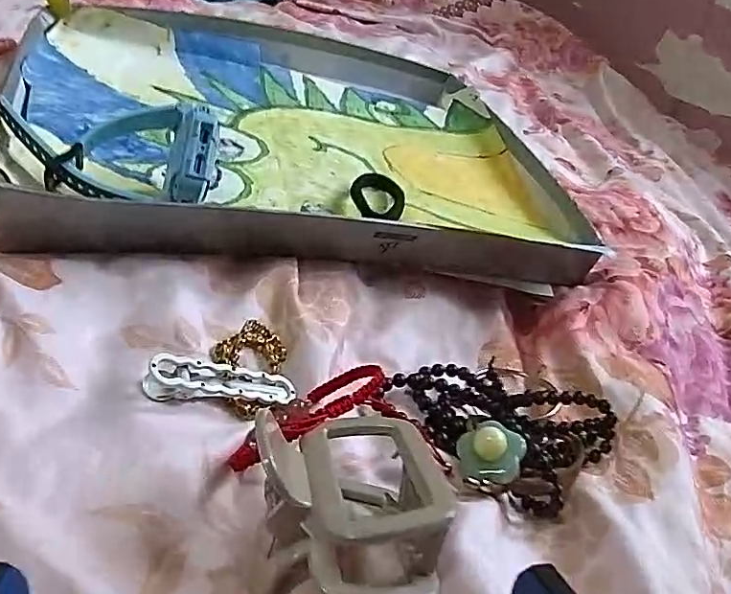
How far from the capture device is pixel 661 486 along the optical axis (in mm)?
206

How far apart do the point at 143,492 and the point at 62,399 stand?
0.04m

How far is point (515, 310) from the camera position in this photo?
0.34m

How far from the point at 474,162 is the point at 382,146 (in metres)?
0.08

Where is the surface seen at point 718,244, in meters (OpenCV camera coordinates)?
(0.331, -0.063, 0.482)

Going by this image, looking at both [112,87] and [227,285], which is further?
[112,87]

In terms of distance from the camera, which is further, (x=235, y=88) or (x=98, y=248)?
(x=235, y=88)

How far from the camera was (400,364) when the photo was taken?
0.857ft

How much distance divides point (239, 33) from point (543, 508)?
39.4cm

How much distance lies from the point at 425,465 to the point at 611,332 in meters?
0.21

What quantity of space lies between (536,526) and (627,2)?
1.54 meters

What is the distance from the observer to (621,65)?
133.7 centimetres

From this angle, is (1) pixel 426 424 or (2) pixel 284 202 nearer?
(1) pixel 426 424

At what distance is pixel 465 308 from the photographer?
0.32 meters

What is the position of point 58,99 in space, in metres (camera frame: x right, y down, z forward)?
(-0.171, -0.124, 0.299)

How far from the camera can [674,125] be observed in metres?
1.03

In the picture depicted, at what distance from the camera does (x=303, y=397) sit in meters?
0.22

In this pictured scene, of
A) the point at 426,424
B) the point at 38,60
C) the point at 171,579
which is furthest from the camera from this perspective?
the point at 38,60

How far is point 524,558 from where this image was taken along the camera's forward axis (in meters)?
0.17

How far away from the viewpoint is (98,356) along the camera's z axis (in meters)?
0.19

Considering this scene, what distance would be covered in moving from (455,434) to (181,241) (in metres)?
0.14

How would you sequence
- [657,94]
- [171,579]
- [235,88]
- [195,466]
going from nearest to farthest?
[171,579]
[195,466]
[235,88]
[657,94]

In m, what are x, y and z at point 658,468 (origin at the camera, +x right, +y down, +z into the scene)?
(0.124, 0.064, 0.215)
